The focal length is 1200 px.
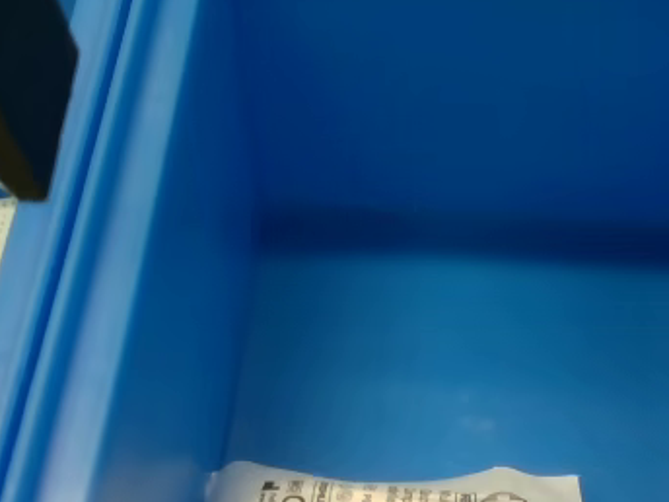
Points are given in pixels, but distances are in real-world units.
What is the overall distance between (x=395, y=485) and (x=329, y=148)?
0.09 m

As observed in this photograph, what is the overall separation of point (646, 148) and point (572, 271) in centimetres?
4.7

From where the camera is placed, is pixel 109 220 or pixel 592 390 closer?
pixel 109 220

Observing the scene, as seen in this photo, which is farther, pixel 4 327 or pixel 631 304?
pixel 631 304

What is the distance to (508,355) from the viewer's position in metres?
0.33

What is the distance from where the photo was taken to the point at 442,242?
1.154 feet

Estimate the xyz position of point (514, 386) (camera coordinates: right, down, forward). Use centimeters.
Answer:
(4.9, 3.7, 32.7)

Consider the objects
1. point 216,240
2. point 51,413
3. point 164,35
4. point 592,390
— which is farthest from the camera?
point 592,390

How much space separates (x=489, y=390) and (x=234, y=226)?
8.3 cm

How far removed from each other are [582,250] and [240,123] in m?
0.11

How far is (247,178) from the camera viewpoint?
0.32m

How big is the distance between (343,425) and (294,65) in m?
0.10

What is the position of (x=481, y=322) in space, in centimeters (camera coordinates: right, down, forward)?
(4.1, 2.0, 33.8)

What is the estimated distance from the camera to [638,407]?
32.3 cm

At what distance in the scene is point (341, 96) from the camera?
12.21 inches

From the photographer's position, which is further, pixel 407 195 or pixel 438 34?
pixel 407 195

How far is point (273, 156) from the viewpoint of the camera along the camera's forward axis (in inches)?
13.07

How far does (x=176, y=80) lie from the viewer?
23.3 cm

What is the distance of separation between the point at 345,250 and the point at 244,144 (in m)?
0.05

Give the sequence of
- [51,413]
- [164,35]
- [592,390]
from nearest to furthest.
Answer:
[51,413] → [164,35] → [592,390]

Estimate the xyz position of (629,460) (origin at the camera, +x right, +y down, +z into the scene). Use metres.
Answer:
(0.078, 0.055, 0.314)

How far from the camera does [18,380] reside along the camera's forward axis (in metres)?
0.20

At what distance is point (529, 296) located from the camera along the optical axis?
1.123 ft
